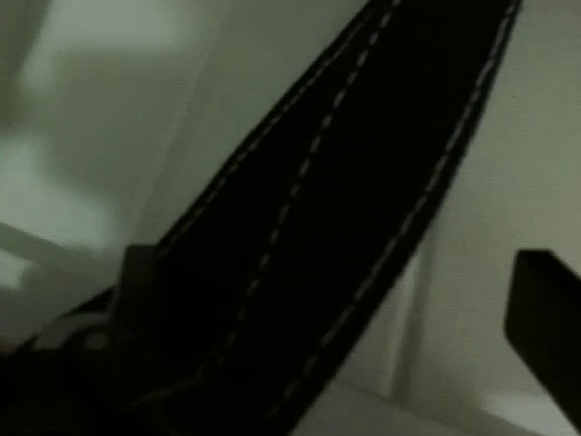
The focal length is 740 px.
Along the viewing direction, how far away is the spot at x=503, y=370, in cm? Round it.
Maybe 23 cm.
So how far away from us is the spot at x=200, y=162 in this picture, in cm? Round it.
The spot at x=200, y=162 sits about 23 cm away.
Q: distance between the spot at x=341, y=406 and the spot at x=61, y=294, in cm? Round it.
I get 8 cm.
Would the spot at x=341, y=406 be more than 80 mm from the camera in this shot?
yes
